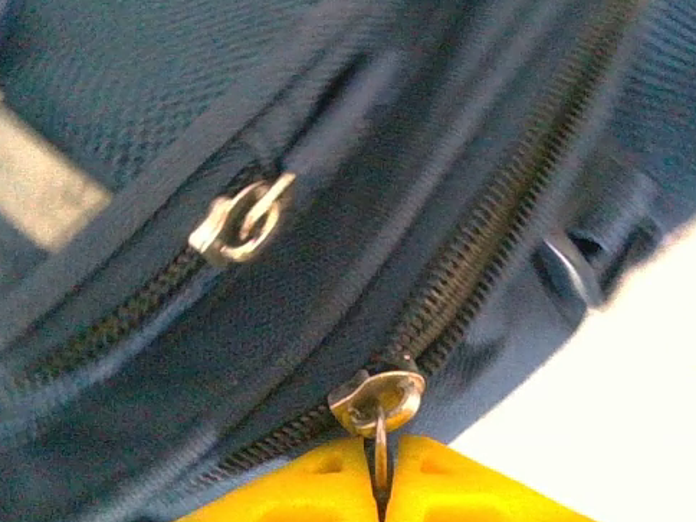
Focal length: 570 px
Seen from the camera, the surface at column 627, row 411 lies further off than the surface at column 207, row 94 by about 140 mm.
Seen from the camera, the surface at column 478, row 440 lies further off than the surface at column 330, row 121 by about 124 mm.
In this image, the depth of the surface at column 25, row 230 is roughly 91 mm.
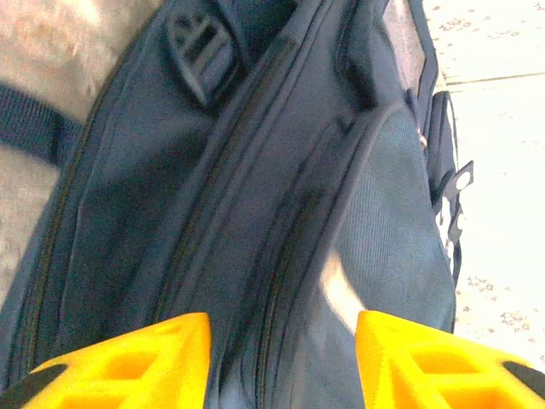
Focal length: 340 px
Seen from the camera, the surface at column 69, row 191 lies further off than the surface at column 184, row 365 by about 49 mm.
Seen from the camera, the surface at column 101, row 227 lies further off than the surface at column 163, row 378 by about 66 mm.
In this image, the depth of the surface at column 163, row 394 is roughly 61 mm.
